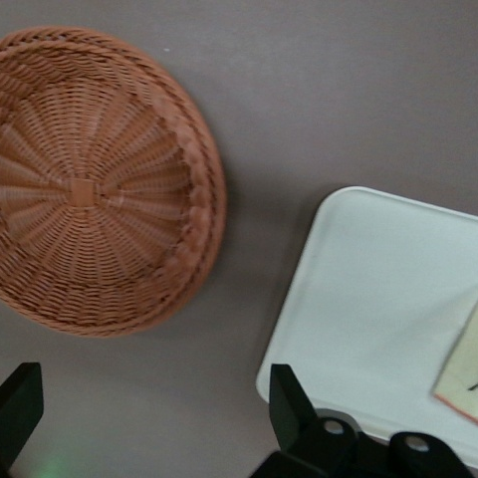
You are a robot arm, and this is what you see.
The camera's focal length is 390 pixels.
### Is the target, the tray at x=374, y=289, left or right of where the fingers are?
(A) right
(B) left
A

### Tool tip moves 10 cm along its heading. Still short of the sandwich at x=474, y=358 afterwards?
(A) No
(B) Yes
B

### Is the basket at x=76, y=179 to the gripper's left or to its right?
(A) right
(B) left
B

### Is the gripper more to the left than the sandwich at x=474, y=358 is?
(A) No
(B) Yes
B

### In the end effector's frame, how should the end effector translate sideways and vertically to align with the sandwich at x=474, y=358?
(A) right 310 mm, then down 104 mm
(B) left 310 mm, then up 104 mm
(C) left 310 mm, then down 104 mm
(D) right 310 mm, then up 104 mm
A

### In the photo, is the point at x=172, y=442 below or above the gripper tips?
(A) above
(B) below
B

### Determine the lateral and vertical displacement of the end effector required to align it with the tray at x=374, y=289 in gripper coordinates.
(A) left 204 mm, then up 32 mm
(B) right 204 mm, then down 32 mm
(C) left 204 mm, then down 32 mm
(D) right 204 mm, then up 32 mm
B

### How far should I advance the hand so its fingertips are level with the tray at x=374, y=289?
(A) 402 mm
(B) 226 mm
B

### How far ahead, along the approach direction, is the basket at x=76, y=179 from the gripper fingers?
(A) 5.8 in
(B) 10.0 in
B

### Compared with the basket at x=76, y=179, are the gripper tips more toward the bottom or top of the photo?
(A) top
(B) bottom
B

